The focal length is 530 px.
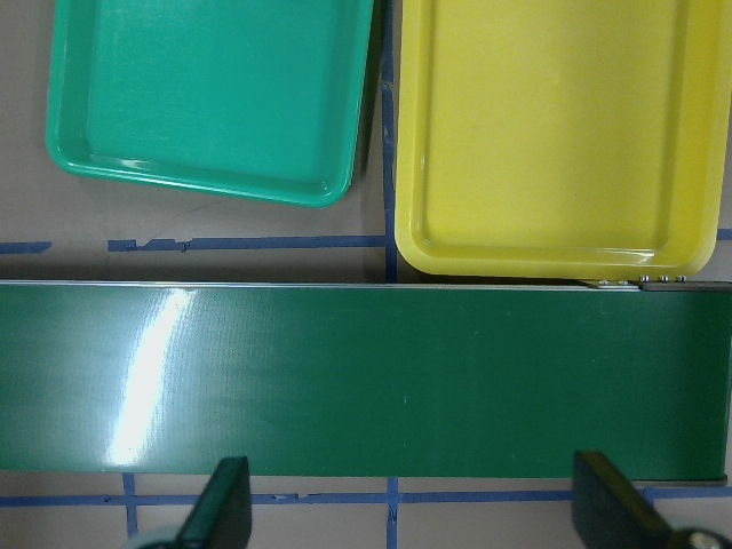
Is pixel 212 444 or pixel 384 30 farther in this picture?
pixel 384 30

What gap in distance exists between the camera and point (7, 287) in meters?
0.40

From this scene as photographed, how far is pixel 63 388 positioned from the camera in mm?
409

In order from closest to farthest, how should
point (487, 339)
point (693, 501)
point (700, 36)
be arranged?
point (487, 339) → point (700, 36) → point (693, 501)

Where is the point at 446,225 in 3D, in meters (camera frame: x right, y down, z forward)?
(0.068, -0.042, 0.461)

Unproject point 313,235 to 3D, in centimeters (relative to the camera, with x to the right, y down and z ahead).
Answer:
(-4.8, -3.5, 46.5)

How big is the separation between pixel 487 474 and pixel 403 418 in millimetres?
79

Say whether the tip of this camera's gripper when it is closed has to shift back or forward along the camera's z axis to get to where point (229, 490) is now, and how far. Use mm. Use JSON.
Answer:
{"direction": "back", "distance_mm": 33}

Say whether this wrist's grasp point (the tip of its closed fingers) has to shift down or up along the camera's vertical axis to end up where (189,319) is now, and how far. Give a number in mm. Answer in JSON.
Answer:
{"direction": "up", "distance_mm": 24}

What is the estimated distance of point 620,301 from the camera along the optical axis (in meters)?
0.40

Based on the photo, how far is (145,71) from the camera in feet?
1.47

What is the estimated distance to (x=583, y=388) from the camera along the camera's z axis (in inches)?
15.92

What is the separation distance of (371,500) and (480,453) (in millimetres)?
136

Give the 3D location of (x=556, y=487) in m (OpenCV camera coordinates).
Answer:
(0.172, 0.196, 0.487)

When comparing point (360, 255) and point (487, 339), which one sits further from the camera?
point (360, 255)

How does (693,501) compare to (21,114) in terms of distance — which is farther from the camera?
(693,501)

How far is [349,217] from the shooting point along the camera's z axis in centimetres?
46.3

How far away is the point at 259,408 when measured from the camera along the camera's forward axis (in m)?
0.41

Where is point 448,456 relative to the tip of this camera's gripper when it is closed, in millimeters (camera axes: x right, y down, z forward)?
(50, 83, 251)

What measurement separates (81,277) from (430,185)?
31.8 cm

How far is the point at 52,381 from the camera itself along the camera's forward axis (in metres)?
0.41

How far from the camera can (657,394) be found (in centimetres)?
40.4

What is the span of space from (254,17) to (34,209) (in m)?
0.25

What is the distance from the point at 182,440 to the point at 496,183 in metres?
0.33

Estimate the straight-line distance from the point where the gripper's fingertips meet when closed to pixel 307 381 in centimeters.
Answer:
25.4

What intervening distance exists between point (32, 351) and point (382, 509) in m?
0.33

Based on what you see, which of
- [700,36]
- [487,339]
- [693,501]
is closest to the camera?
[487,339]
